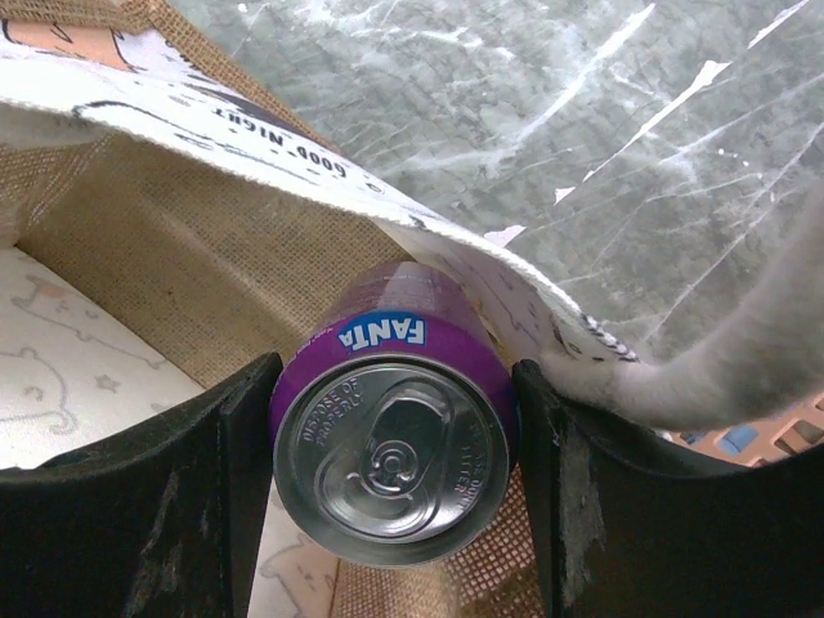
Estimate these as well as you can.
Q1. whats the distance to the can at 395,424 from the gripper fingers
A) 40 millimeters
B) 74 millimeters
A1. A

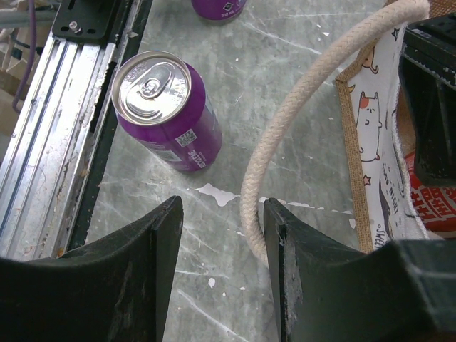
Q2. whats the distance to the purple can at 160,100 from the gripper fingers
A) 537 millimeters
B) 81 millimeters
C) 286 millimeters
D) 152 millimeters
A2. B

